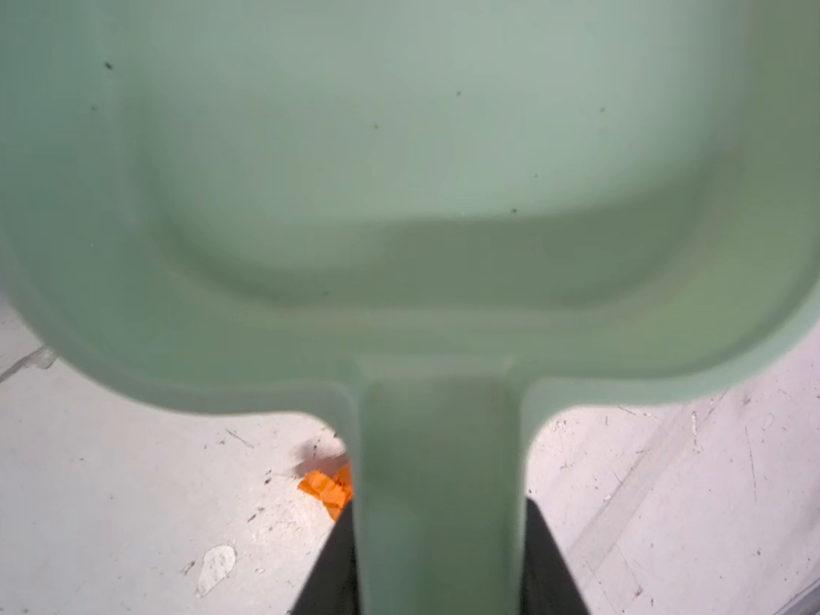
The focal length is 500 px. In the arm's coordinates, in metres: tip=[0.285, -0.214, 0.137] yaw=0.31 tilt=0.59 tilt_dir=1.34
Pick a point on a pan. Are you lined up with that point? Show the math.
Pan: at (421, 77)
Where the gripper would land: (438, 535)
Offset right in the picture ≈ -0.003 m
Offset up in the picture ≈ 0.081 m
Picture right, in the arm's axes = (cos(yaw), sin(yaw)) = (cos(0.31), sin(0.31)) = (0.952, 0.305)
Picture up, in the arm's axes = (-sin(yaw), cos(yaw)) = (-0.305, 0.952)
Move = offset right × picture right + offset up × picture up = -0.003 × (0.952, 0.305) + 0.081 × (-0.305, 0.952) = (-0.028, 0.076) m
New position = tip + move = (0.285, -0.214) + (-0.028, 0.076) = (0.257, -0.138) m
Distance to move = √((-0.028)² + 0.076²) = 0.081 m
Lined up (within 0.02 m)? 0.081 ≥ 0.02, so no
